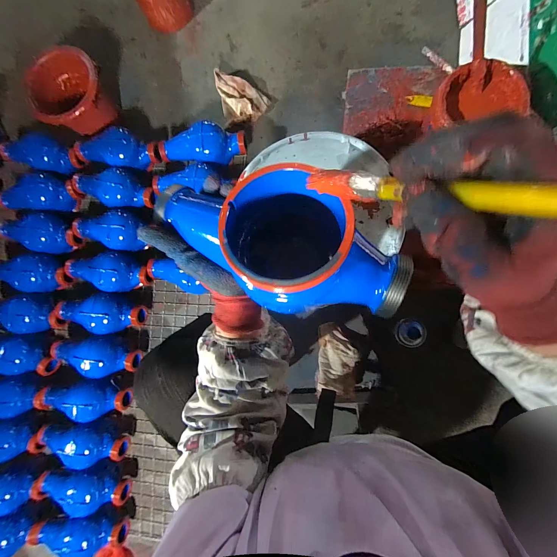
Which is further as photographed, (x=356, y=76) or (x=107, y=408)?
(x=107, y=408)

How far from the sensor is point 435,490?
0.244m

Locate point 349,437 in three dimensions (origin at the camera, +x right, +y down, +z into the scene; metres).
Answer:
(0.109, 0.245, 0.404)

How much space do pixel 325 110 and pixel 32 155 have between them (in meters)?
0.906

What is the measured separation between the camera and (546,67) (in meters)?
0.544

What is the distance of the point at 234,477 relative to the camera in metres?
0.265

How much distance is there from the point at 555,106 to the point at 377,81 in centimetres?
35.3

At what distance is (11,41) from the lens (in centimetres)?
109.6

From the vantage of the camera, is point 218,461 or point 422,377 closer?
point 218,461

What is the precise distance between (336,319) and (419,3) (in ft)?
3.075

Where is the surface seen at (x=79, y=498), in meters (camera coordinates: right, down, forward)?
(-0.534, 0.592, 0.708)

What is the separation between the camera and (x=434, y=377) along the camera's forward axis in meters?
0.691

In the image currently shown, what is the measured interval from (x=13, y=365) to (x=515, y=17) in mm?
1590

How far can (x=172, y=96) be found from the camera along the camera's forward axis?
33.90 inches

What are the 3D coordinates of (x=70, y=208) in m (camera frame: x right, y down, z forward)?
(-0.693, -0.235, 0.880)

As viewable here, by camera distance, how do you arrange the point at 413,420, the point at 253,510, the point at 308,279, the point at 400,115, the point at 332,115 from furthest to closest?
the point at 332,115 > the point at 413,420 > the point at 400,115 > the point at 253,510 > the point at 308,279

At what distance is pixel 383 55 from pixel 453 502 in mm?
1017

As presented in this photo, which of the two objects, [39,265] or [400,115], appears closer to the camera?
[400,115]

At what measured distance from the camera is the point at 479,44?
0.420 metres

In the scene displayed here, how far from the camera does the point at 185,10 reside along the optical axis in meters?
0.849

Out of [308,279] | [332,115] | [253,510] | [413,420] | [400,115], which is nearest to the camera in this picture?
[308,279]

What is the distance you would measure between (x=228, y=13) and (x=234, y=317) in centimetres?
105.8

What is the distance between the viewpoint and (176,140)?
74.4cm
